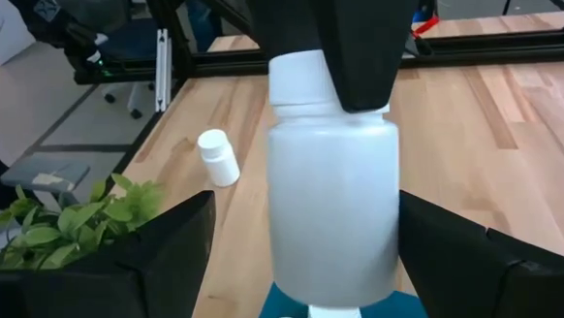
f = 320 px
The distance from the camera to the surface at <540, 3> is 2390 mm.
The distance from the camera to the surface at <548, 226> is 316 mm.
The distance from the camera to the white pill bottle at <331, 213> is 82 mm.
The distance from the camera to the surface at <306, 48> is 112 mm.
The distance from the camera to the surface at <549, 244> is 304 mm.
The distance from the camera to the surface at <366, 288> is 84 mm.
